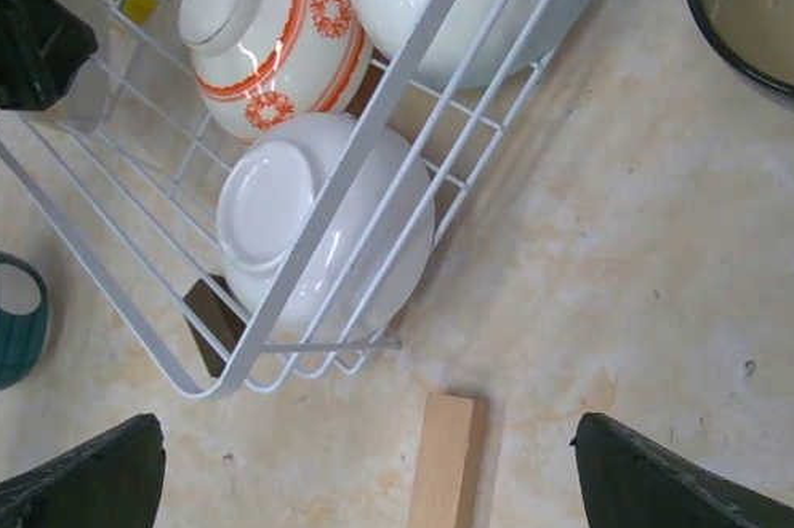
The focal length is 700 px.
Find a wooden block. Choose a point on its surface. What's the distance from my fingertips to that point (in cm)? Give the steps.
Where the fingertips would meet: at (369, 428), depth ≈ 14.9 cm
Wooden block: at (444, 480), depth ≈ 30.4 cm
Forward = object depth - fingertip depth = 30.4 - 14.9 = 15.5 cm
Right of the fingertips ≈ 2.9 cm
Down from the fingertips ≈ 4.5 cm
Distance = √(forward² + right² + down²) = √(15.5² + 2.9² + 4.5²) = 16.4 cm
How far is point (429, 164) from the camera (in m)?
0.320
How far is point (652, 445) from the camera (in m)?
0.120
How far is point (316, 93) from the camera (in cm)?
33.9
